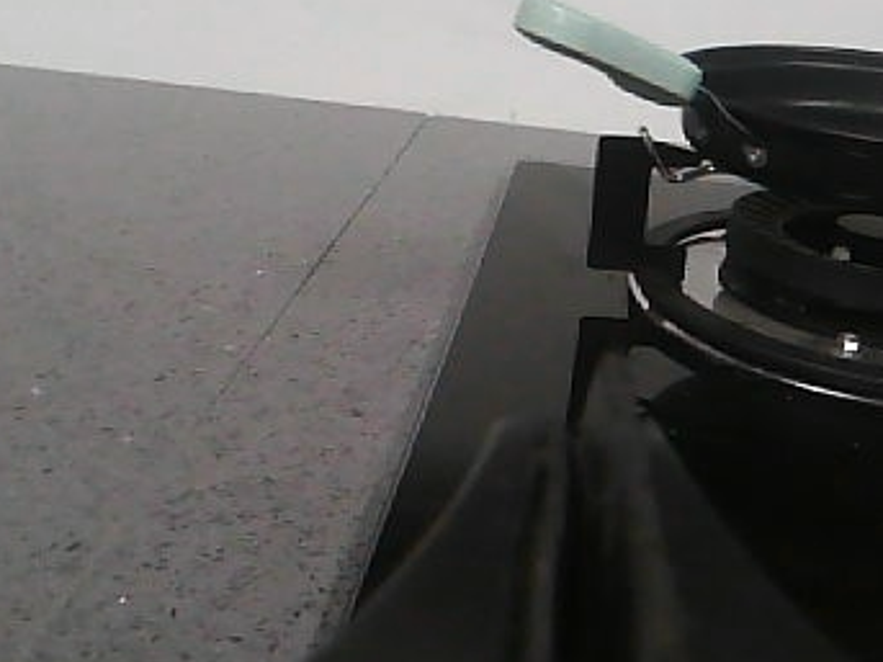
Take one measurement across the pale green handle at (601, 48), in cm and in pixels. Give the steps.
Physical span ≈ 5.9 cm
Opposite edges: (519, 10), (696, 93)
Apparent span = sqrt((696 - 519)^2 + (93 - 10)^2) = 195 px
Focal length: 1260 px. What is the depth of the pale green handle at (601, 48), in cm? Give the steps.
Distance = focal length * physical span / apparent span = 1260 * 5.9 / 195 = 38.1 cm
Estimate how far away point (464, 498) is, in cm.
10.5
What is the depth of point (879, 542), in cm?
32.4
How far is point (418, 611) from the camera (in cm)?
8.3
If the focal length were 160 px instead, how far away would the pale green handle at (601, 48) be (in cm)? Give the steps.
Distance = focal length * physical span / apparent span = 160 * 5.9 / 195 = 4.8 cm
